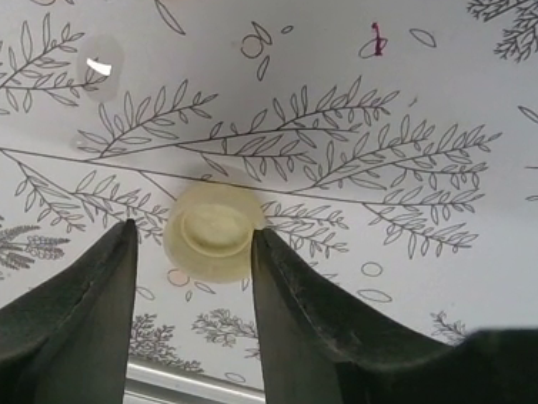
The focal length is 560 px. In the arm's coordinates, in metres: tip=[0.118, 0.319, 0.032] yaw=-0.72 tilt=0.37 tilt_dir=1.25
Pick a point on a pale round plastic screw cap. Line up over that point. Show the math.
Pale round plastic screw cap: pixel (214, 217)
Spot straight below the gripper: (205, 190)
Offset right in the picture: about 0.004 m
Offset up in the picture: about -0.009 m
Picture right, in the arm's axes = (cos(yaw), sin(yaw)) = (cos(-0.72), sin(-0.72)) = (0.752, -0.659)
Picture up, in the arm's axes = (-sin(yaw), cos(yaw)) = (0.659, 0.752)
Move = offset right * picture right + offset up * picture up = 0.004 * (0.752, -0.659) + (-0.009) * (0.659, 0.752) = (-0.003, -0.009) m
New position = tip + move = (0.118, 0.319) + (-0.003, -0.009) = (0.115, 0.310) m
Distance to move = sqrt((-0.003)^2 + (-0.009)^2) = 0.009 m
Lined up before moving (within 0.02 m)? 0.009 < 0.02, so yes
